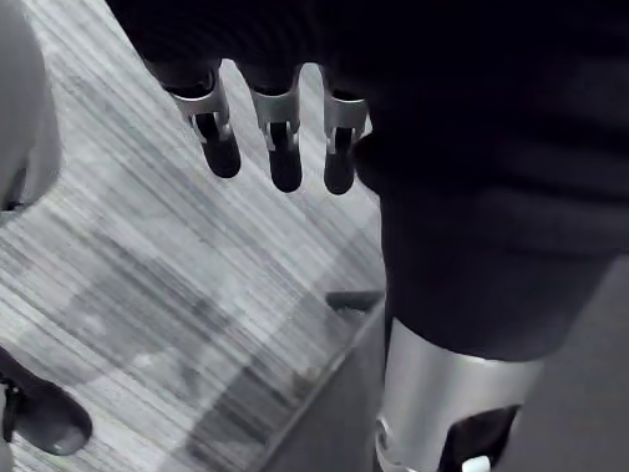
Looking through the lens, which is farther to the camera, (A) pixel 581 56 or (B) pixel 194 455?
(B) pixel 194 455

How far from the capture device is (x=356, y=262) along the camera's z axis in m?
0.68

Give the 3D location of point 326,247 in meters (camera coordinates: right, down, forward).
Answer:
(0.023, 0.021, 0.666)

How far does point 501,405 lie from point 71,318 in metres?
0.60

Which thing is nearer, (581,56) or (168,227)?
(581,56)

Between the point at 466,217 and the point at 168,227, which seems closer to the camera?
the point at 466,217

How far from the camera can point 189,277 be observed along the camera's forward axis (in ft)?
1.94

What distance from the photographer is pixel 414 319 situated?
0.221 ft

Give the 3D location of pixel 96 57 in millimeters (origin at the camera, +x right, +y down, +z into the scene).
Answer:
(-307, -252, 564)

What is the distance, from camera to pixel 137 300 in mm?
567

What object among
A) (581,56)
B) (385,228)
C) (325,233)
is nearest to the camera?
(581,56)

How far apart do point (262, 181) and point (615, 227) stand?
2.001ft

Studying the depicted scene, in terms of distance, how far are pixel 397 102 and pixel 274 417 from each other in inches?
25.94

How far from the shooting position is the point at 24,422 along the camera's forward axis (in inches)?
19.31

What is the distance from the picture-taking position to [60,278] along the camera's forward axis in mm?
539

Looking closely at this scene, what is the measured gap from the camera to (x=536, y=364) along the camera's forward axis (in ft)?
0.21

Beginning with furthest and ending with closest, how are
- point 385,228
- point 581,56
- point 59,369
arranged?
point 59,369 → point 385,228 → point 581,56

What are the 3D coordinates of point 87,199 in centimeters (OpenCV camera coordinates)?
(-31.3, -5.0, 55.5)

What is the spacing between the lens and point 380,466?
0.318 ft

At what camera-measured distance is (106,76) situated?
569 mm

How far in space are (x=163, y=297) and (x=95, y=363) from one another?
12.0 centimetres

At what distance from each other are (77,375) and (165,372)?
10.7cm
